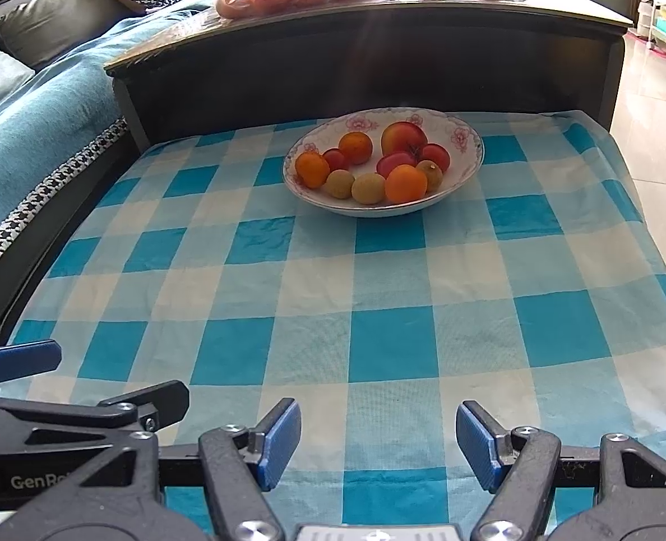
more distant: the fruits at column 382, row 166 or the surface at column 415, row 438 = fruits at column 382, row 166
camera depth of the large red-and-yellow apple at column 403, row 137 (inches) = 13.5
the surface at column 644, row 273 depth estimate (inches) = 8.9
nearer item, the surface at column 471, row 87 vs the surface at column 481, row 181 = surface at column 481, row 181
